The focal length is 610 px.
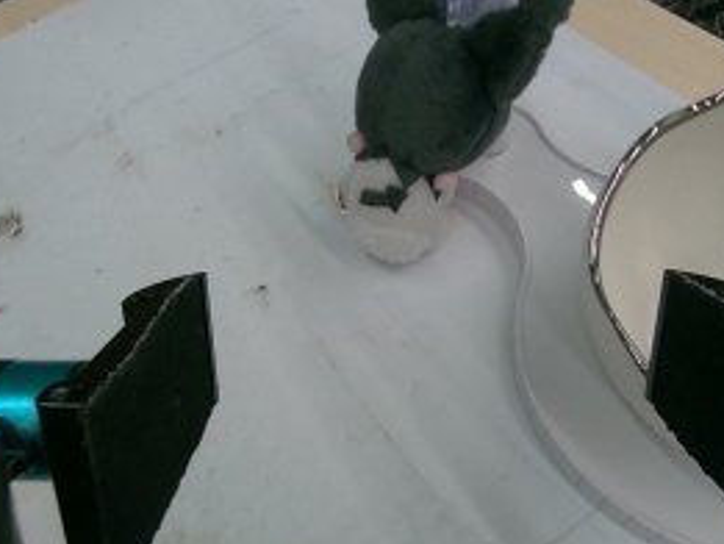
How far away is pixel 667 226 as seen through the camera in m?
0.231

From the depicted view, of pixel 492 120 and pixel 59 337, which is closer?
pixel 492 120

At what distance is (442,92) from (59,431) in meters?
0.188

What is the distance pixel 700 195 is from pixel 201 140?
25.8 centimetres

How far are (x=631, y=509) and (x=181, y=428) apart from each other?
181 millimetres

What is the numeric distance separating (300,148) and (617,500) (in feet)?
0.761

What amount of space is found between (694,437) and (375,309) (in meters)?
0.188

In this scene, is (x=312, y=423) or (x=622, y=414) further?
(x=312, y=423)

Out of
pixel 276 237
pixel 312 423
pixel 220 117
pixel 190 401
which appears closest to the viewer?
pixel 190 401

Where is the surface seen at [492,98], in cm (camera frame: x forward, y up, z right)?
(22.2, 6.4, 4.8)

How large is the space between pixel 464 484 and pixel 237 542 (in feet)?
0.293

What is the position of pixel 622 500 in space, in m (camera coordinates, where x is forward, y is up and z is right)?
(0.211, -0.081, 0.093)

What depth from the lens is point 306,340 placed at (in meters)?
0.271

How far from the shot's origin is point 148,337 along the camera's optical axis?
80 mm

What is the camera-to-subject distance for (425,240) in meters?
0.269

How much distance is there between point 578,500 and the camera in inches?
8.78

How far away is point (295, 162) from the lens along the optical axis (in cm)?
33.2

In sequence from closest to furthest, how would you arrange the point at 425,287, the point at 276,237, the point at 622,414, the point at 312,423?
the point at 622,414 < the point at 312,423 < the point at 425,287 < the point at 276,237

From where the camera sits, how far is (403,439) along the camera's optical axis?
24.2 cm

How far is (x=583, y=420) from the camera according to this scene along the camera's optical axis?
22.7 cm

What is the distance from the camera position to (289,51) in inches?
15.20

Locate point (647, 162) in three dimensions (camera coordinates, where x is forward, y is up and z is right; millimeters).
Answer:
(203, 37, 97)

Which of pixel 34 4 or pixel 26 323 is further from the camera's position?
pixel 34 4
